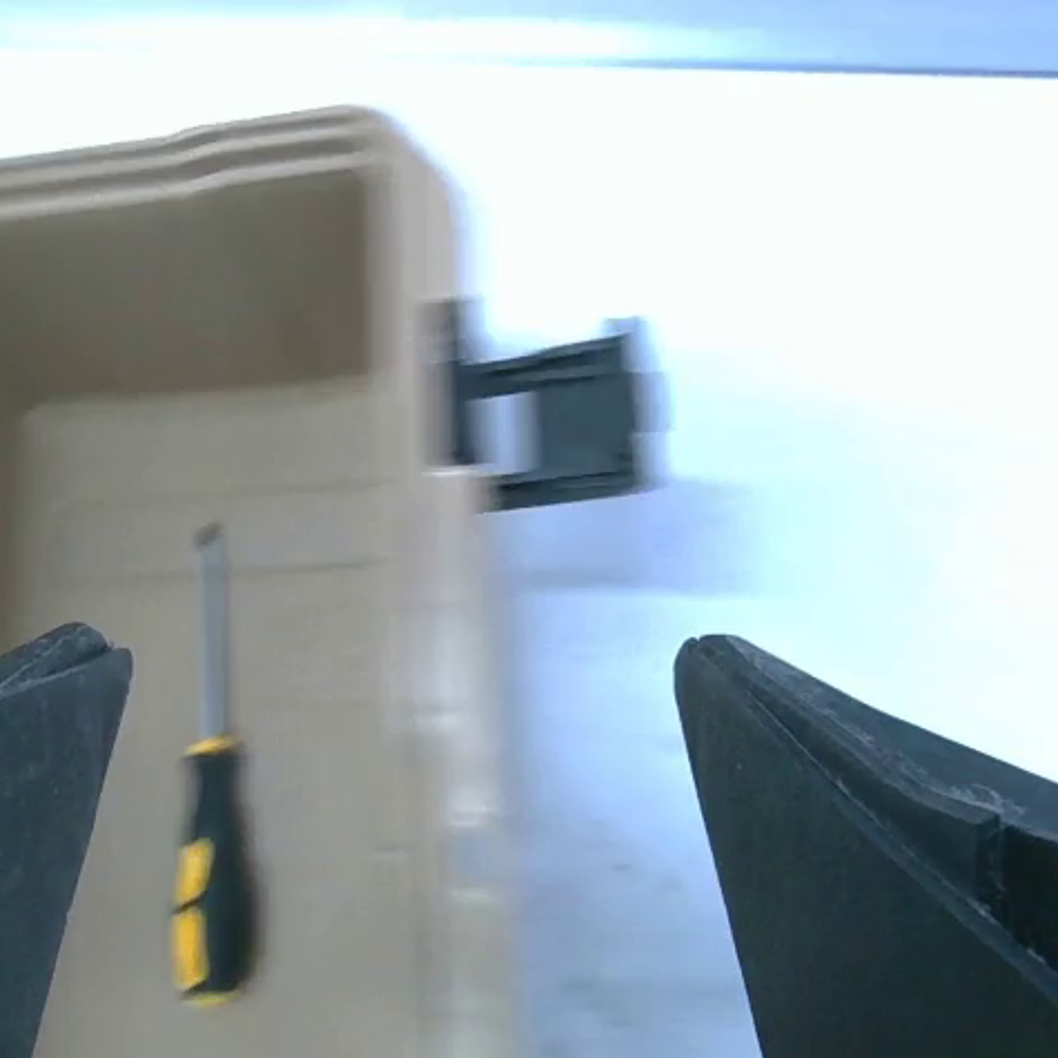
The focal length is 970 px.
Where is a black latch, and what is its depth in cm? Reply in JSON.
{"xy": [575, 377], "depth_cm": 30.3}
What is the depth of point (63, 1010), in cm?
40.3
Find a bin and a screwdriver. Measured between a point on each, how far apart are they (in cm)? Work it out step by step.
Bin: pixel (5, 366), depth ≈ 41.7 cm
Screwdriver: pixel (214, 896), depth ≈ 39.1 cm
Difference in the image plane ≈ 24.0 cm
Depth difference = 41.7 − 39.1 = 2.6 cm
Straight-line distance = √(difference in the image plane² + depth difference²) = √(24.0² + 2.6²) = 24.1 cm
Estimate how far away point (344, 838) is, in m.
0.407
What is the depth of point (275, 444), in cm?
44.8
